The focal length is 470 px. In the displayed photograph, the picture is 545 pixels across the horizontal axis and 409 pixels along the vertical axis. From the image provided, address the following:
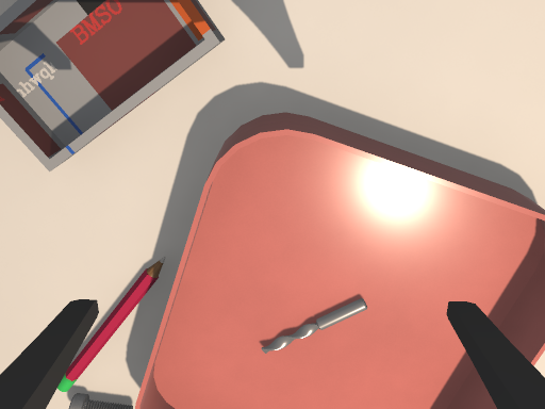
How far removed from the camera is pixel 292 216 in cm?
25.0

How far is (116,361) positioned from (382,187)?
0.191 metres

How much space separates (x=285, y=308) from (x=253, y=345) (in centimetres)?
3.2

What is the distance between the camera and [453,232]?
9.96 inches

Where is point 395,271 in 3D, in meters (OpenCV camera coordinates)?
(0.068, 0.037, 0.262)

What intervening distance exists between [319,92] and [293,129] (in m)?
0.039

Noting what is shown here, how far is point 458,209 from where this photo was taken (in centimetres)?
24.8

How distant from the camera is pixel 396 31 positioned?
21.8cm

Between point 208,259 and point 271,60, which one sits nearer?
point 271,60

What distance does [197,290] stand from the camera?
0.268m

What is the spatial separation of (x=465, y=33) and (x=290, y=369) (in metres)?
0.208

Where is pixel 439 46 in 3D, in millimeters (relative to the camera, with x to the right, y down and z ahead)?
(78, -74, 221)

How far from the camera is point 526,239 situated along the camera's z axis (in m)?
0.254

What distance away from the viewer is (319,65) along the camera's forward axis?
0.224 meters

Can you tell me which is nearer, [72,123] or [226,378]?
[72,123]

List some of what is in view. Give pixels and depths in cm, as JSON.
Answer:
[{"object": "bolt", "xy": [88, 404], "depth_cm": 29.3}, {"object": "tray", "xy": [331, 254], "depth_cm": 25.8}, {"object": "pencil", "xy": [111, 325], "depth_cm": 27.1}]

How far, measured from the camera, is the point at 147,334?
0.283m

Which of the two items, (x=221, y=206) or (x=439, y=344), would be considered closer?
(x=221, y=206)
